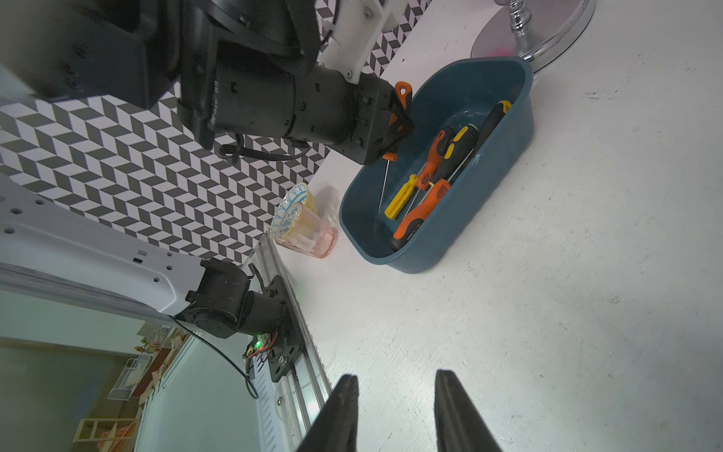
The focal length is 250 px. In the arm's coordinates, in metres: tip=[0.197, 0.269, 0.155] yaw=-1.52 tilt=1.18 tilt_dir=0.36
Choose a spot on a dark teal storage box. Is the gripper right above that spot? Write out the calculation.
Dark teal storage box: pixel (458, 96)
Spot straight below the gripper: (504, 405)
Offset right in the picture ≈ 0.039 m, after correcting for the viewing angle (in raw pixels, the point is left of the landing spot)
Offset up in the picture ≈ 0.324 m
Picture right, in the arm's axes = (cos(yaw), sin(yaw)) = (cos(-1.52), sin(-1.52)) = (0.051, -0.999)
Picture up, in the arm's axes = (-sin(yaw), cos(yaw)) = (0.999, 0.051)
Move = offset right × picture right + offset up × picture up = 0.039 × (0.051, -0.999) + 0.324 × (0.999, 0.051) = (0.326, -0.022) m
Target = tip + move = (0.197, 0.269) + (0.326, -0.022) = (0.523, 0.247) m
Length of the move = √(0.326² + (-0.022)²) = 0.327 m
Lined up (within 0.02 m)? 0.327 ≥ 0.02, so no
